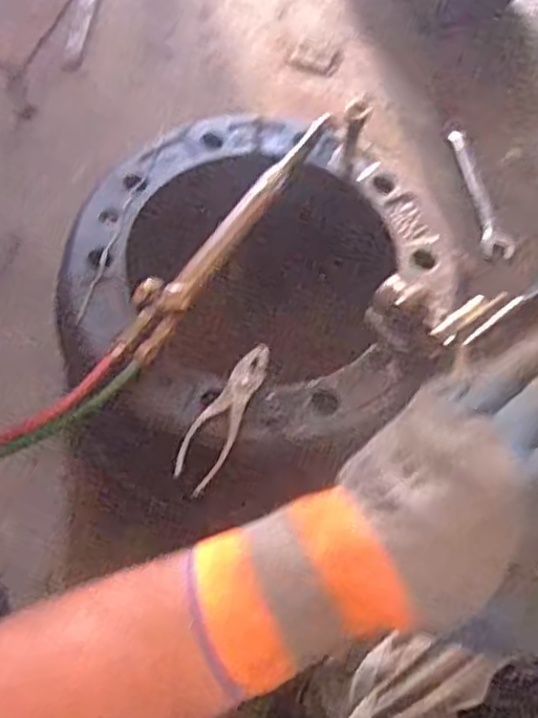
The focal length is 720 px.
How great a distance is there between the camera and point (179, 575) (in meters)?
0.306

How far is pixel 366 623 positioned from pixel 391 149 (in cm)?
97.5

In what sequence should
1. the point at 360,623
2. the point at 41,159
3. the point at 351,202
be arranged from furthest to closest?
the point at 41,159, the point at 351,202, the point at 360,623

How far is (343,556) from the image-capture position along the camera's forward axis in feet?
0.953

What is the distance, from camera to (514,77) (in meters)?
1.257

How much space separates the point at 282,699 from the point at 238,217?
0.526m

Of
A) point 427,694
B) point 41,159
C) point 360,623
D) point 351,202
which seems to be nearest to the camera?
point 360,623

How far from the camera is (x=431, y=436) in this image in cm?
30.4

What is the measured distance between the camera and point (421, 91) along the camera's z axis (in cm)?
121.5

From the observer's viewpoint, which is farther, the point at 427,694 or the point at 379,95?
the point at 379,95

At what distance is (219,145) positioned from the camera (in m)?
0.811

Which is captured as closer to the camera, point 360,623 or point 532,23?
point 360,623

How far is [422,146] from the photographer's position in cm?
116.1

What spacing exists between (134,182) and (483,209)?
589 mm

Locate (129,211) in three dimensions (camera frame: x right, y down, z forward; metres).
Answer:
(-0.148, -0.157, 0.759)

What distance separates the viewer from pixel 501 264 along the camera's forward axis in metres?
1.093

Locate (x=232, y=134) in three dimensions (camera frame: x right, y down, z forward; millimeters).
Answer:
(-42, -253, 812)

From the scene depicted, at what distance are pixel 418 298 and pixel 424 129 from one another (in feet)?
1.995

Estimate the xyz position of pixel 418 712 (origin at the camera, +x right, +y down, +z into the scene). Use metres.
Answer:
(0.085, 0.201, 0.418)

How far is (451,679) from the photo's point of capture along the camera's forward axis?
0.416 metres

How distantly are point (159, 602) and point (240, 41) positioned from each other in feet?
3.761

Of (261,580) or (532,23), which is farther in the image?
(532,23)

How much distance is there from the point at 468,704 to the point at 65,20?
1218mm
